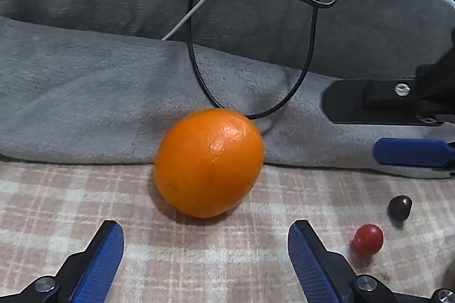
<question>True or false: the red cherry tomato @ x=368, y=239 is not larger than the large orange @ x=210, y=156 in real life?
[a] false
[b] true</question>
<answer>b</answer>
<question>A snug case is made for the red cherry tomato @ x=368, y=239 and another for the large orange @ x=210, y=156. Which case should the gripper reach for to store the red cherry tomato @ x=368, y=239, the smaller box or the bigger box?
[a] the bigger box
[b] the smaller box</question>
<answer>b</answer>
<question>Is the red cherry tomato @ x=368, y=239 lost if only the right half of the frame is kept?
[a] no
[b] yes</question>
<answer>a</answer>
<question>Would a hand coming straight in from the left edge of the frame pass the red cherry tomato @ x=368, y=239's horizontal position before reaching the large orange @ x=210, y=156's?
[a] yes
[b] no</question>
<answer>b</answer>
